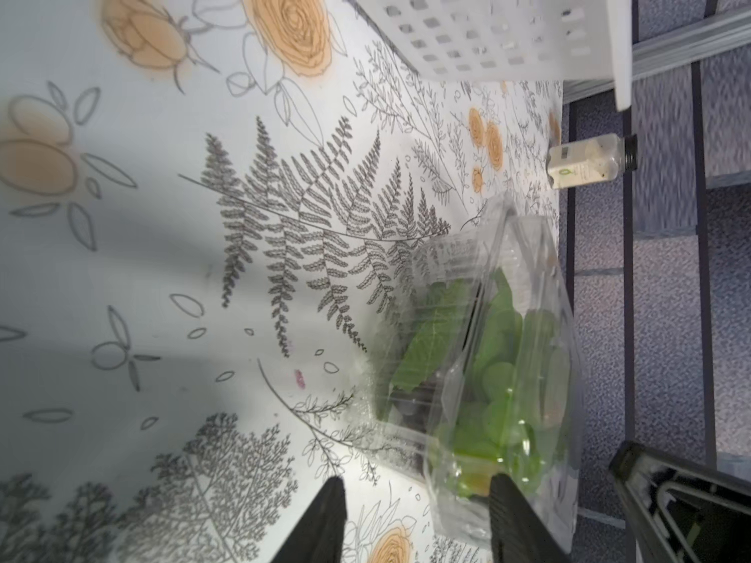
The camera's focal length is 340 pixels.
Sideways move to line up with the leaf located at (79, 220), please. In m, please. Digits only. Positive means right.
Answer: -0.078
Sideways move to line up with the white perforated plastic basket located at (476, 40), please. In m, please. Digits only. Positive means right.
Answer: 0.029
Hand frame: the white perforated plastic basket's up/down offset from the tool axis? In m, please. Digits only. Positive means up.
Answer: 0.116
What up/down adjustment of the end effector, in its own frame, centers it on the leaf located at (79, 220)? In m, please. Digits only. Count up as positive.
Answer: 0.068
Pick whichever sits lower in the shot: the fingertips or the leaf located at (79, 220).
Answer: the fingertips
